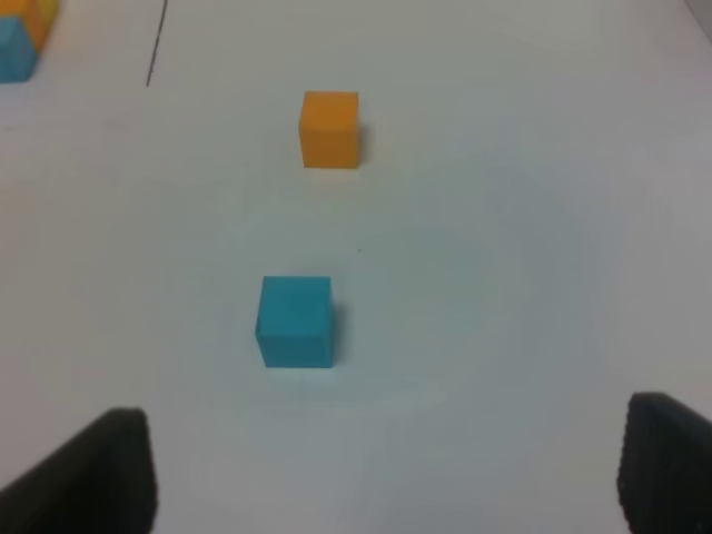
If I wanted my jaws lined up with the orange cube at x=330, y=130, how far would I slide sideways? Left 1.0 centimeters.
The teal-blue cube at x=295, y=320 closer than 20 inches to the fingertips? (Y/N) Y.
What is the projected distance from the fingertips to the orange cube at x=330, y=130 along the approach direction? 37.6 centimeters.
